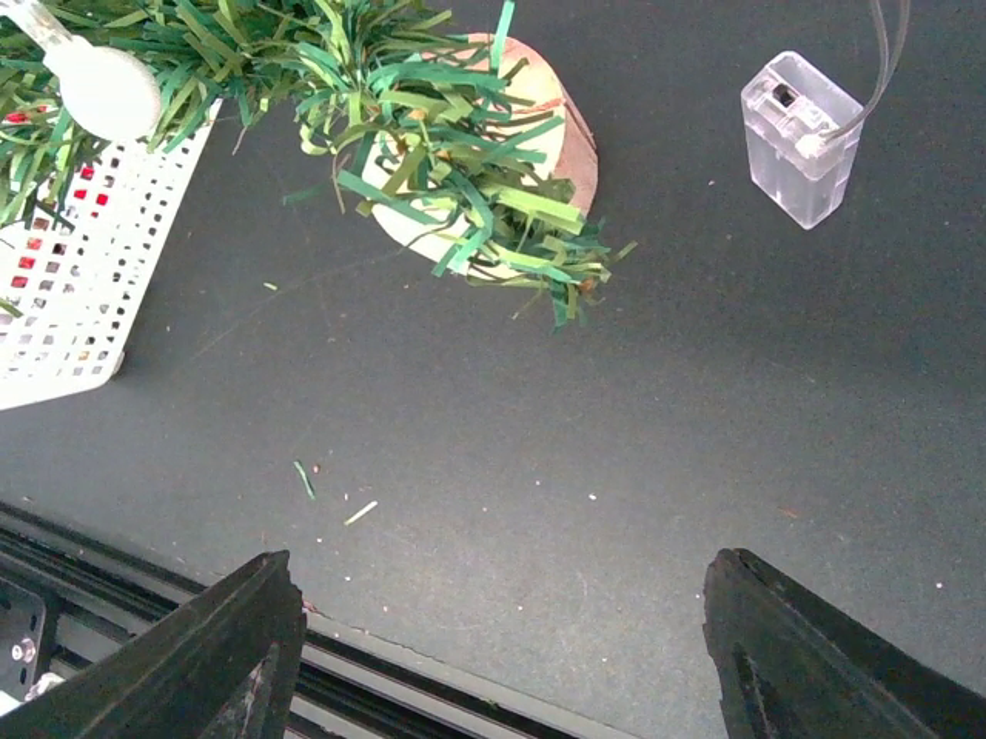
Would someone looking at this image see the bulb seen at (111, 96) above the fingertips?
Yes.
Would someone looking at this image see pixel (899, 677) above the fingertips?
No.
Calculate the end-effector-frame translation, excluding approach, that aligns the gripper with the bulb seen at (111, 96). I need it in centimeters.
Left by 6.9 centimetres, then up by 6.9 centimetres.
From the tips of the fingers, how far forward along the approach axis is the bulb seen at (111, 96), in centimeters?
4.1 centimetres.
